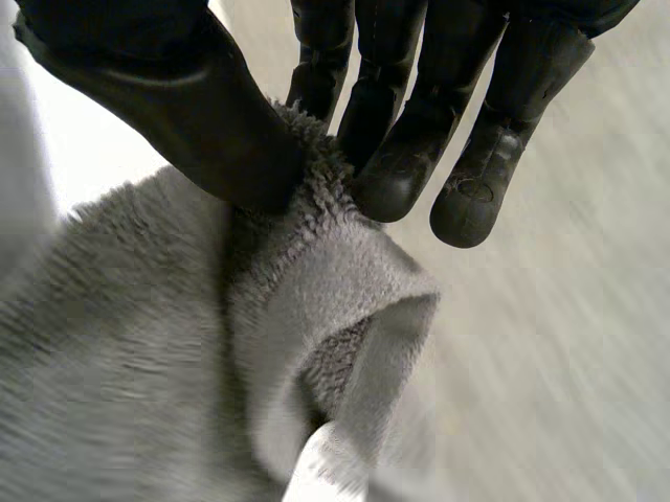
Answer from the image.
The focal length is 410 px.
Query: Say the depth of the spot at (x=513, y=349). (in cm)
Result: About 55.6 centimetres from the camera.
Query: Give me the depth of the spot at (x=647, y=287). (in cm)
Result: About 51.0 centimetres.
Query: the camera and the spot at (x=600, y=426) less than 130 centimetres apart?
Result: yes
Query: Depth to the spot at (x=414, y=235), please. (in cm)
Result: Looks like 60.5 centimetres.
